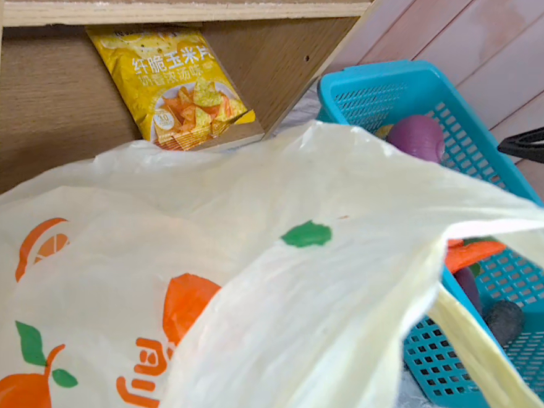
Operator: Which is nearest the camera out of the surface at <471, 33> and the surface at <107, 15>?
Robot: the surface at <107, 15>
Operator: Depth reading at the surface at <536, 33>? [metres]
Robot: approximately 0.590 m
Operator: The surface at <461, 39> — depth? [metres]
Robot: approximately 0.634 m
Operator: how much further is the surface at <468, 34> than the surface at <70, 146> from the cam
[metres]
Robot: approximately 0.303 m
